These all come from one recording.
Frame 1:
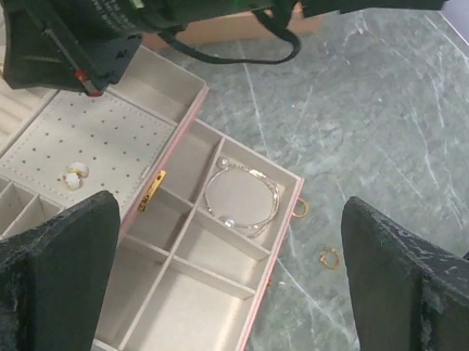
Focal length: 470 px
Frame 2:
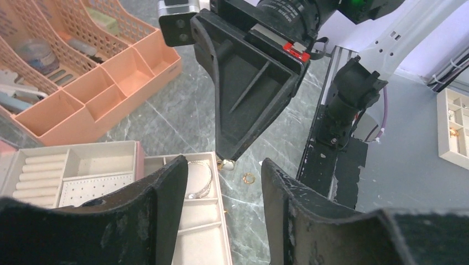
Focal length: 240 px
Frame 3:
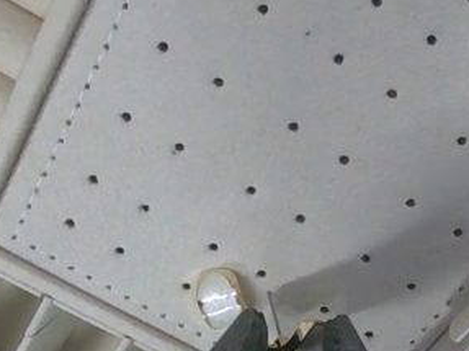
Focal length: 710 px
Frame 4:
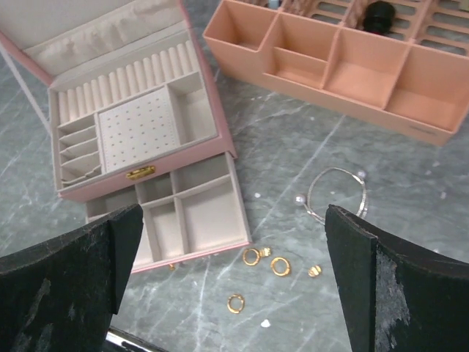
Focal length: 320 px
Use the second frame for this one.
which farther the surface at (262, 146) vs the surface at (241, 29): the surface at (262, 146)
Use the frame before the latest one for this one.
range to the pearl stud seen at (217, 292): 15.2 cm
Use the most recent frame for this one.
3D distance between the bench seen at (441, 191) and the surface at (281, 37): 28.0 cm
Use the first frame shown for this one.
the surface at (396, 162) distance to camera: 56.3 cm
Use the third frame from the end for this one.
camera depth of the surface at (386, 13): 24.5 cm
